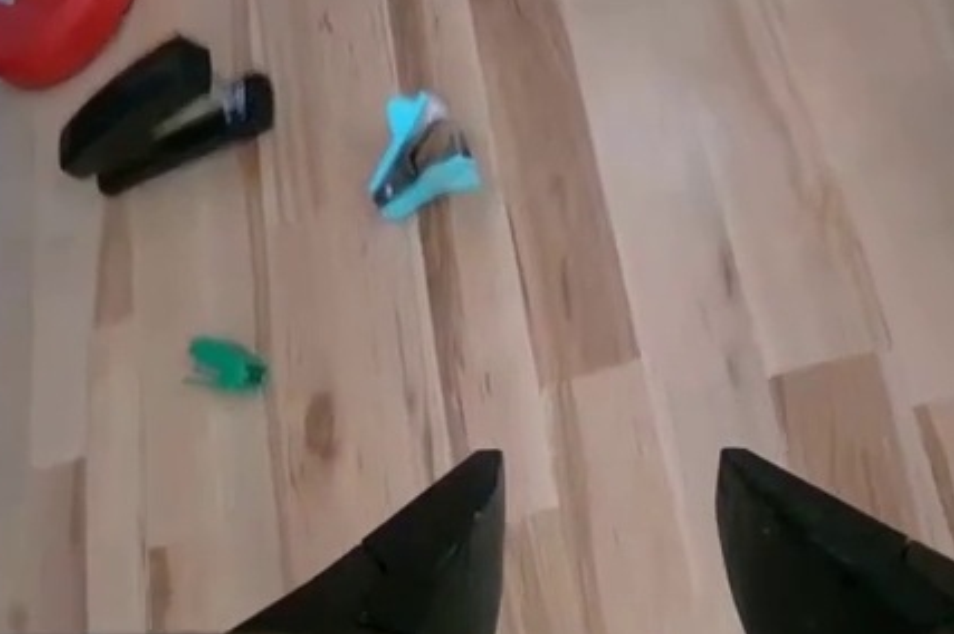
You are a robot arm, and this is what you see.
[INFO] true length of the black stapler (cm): 11.0
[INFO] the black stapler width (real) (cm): 5.8
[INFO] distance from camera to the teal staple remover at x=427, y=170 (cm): 31.7
